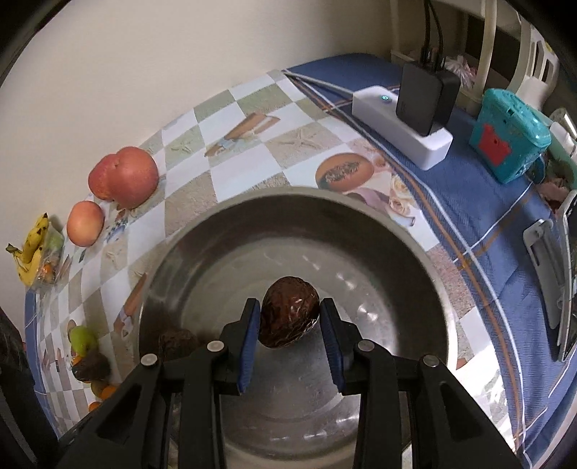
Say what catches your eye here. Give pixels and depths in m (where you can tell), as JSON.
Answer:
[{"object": "power strip", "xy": [400, 123], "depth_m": 0.165}, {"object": "teal box", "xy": [509, 137]}]

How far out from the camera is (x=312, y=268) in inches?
6.31

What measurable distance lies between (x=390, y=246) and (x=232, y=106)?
11.15 inches

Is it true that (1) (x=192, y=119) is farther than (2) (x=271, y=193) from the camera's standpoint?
Yes

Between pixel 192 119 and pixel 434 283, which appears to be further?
pixel 192 119

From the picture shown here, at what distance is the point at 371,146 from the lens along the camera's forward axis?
7.06 inches

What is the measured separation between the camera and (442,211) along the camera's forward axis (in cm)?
14.9

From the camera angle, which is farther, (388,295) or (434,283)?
(388,295)

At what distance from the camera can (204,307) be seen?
17.0cm

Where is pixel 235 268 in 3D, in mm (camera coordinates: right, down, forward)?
(-42, 17, 175)

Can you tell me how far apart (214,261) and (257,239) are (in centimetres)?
4.3

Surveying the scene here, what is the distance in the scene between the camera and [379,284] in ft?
0.47

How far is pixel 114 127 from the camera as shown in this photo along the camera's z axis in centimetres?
25.1

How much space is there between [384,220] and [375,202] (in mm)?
40

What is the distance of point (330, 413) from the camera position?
124mm

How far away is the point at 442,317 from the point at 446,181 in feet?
0.43

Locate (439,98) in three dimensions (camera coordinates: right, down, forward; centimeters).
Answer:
(11.8, -11.6, 11.1)

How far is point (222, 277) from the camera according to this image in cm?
17.5
